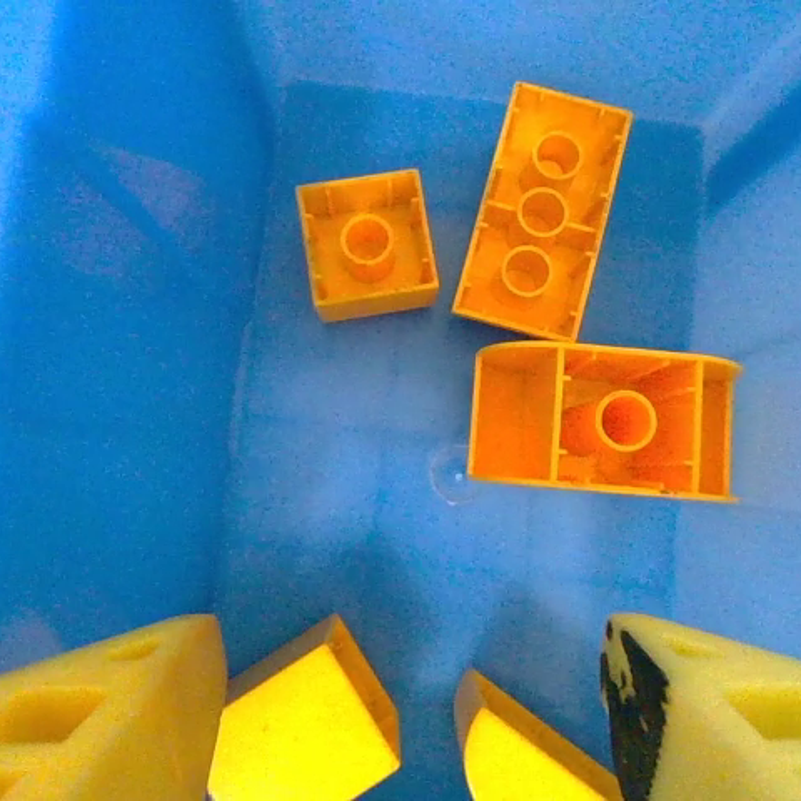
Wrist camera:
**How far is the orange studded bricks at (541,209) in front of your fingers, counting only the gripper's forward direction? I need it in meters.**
About 0.107 m.

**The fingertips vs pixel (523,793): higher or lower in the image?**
Higher.

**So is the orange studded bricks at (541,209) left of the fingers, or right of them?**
Right.

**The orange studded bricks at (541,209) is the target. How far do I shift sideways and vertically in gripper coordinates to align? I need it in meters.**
Right: 0.034 m / up: 0.043 m.

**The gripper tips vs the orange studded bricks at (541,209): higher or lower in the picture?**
Lower.

